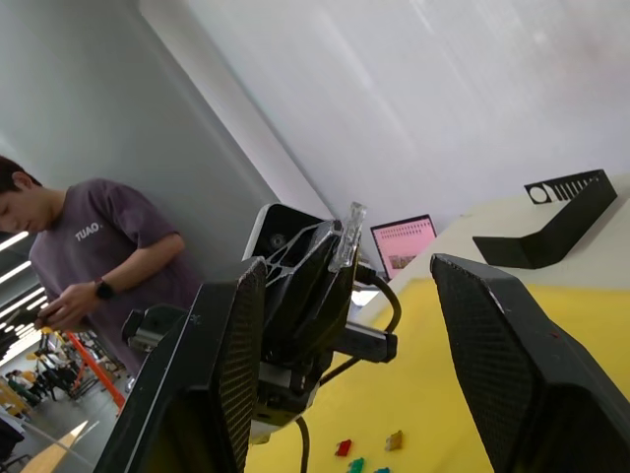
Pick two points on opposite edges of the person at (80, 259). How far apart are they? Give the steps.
Actual span ≈ 43.8 cm
Opposite edges: (47, 325), (119, 183)
Span in pixels = √((119 - 47)² + (325 - 183)²) = 159 px
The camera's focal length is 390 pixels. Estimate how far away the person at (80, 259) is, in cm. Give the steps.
Depth = focal length × actual span / span in pixels = 390 × 43.8 / 159 = 107.4 cm
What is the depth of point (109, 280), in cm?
108.6
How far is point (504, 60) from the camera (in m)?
0.933
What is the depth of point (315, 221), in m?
0.198
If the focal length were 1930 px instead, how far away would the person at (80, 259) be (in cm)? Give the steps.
Depth = focal length × actual span / span in pixels = 1930 × 43.8 / 159 = 531.7 cm
